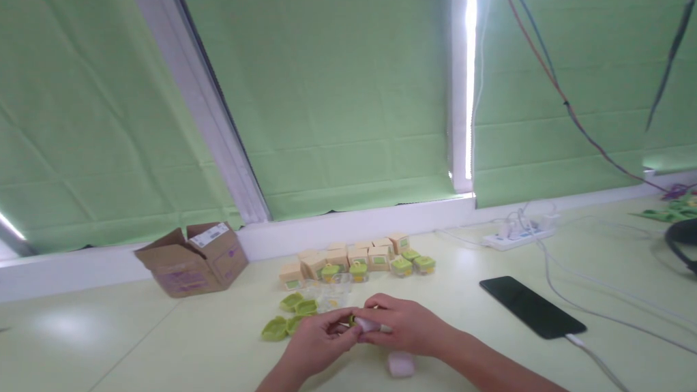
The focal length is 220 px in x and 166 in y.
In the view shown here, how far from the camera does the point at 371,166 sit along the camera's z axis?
0.83 metres

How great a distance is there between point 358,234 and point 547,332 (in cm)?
57.5

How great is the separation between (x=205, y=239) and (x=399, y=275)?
20.74 inches

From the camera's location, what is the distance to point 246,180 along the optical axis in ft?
2.52

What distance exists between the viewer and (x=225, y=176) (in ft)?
2.51

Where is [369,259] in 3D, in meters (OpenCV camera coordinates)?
(0.056, 0.218, 0.551)

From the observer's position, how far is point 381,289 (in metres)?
0.48

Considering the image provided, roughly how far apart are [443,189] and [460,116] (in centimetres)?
32.5

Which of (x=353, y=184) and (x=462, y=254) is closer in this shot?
(x=462, y=254)

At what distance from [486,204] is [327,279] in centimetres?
64.3

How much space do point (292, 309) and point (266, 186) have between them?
541mm

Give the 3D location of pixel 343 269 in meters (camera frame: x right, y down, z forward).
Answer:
(-0.012, 0.261, 0.568)

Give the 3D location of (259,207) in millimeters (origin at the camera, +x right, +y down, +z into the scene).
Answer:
(-306, 55, 793)

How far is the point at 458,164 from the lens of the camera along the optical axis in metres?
0.82

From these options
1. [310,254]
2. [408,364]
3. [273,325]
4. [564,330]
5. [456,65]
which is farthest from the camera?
[456,65]

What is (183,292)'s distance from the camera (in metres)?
0.59

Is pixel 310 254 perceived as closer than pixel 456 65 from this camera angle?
Yes

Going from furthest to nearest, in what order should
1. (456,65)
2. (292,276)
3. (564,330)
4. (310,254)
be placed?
(456,65), (310,254), (292,276), (564,330)

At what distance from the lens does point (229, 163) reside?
0.75 m

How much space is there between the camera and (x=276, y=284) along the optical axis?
21.35 inches

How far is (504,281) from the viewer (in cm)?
42.6

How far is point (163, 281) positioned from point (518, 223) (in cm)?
98.5

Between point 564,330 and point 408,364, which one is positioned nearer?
point 408,364
